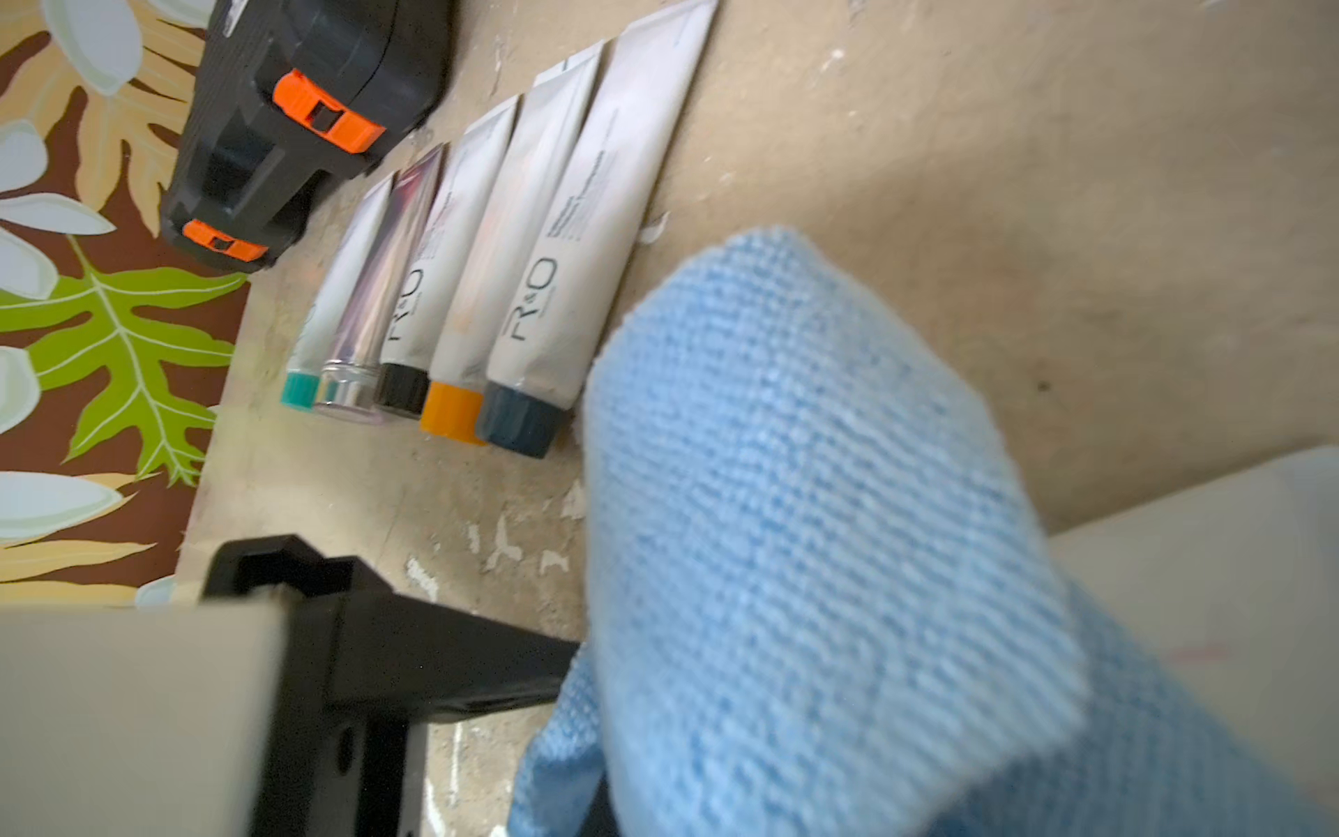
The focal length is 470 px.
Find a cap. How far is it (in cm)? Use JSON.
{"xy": [518, 420], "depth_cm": 15.9}
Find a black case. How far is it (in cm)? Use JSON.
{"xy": [369, 47], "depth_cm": 26.0}
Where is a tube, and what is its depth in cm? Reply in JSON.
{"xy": [555, 318], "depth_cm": 15.8}
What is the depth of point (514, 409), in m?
0.158
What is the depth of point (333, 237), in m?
0.383
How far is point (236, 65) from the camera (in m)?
0.326
